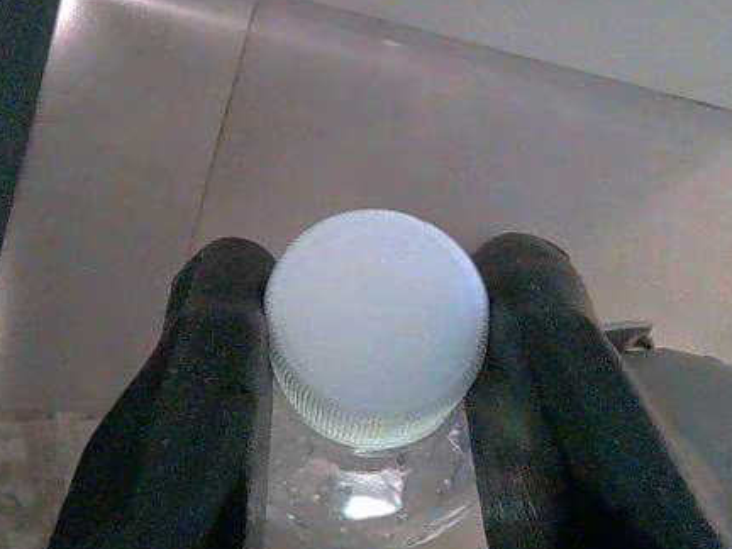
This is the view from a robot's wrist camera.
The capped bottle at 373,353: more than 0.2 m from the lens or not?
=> No.
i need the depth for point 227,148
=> Approx. 0.66 m.
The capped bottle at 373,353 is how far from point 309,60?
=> Approx. 0.60 m.
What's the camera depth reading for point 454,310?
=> Approx. 0.09 m.
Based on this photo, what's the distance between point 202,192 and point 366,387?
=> Approx. 0.61 m.
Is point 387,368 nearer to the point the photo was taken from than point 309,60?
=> Yes.
